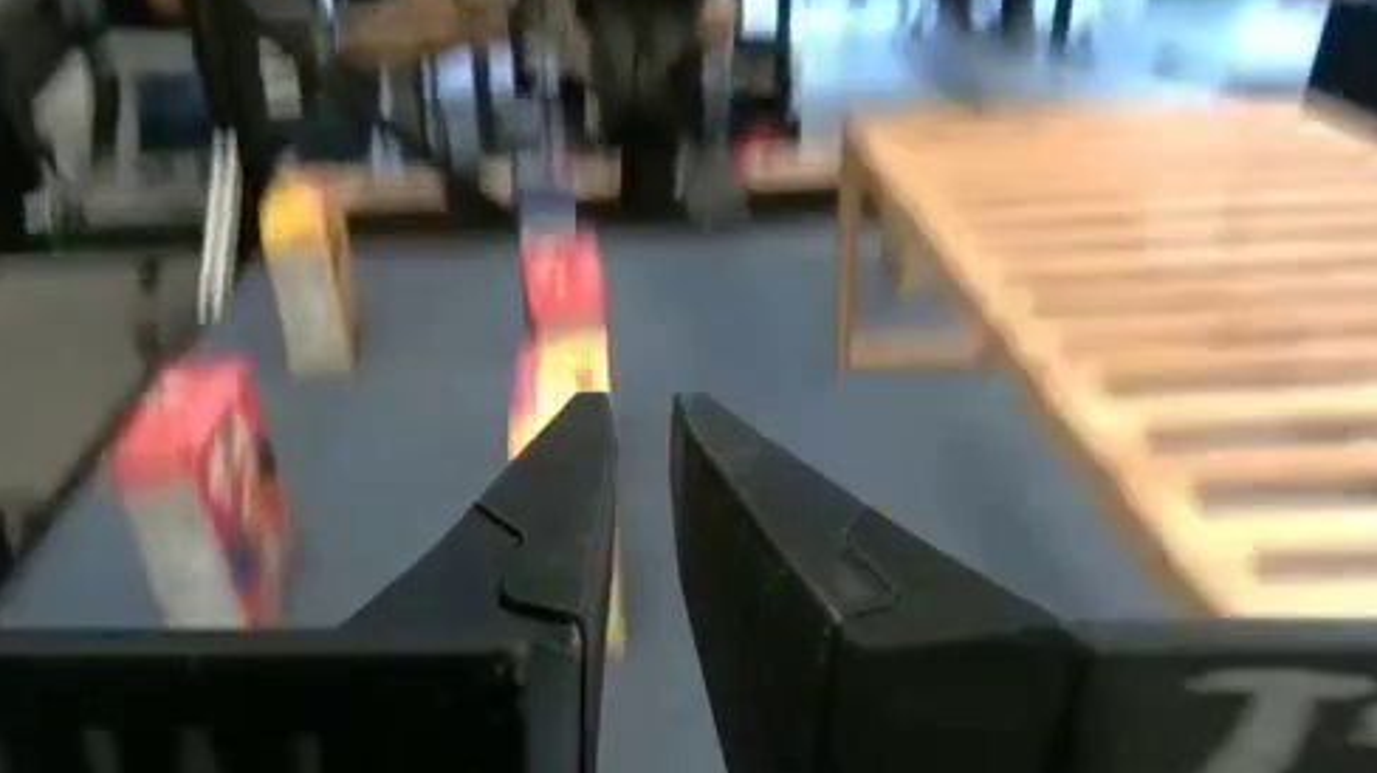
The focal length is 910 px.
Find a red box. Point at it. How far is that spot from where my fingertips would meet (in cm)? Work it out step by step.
Where the fingertips would meet: pixel (659, 433), depth ≈ 10.9 cm
Red box: pixel (196, 475), depth ≈ 37.9 cm
Forward = object depth - fingertip depth = 37.9 - 10.9 = 27.0 cm
Right of the fingertips ≈ -16.8 cm
Down from the fingertips ≈ 6.4 cm
Straight-line distance = √(forward² + right² + down²) = √(27.0² + (-16.8)² + 6.4²) = 32.4 cm
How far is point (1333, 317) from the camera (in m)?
0.319
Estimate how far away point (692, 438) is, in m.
0.092
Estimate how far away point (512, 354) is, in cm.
64.0
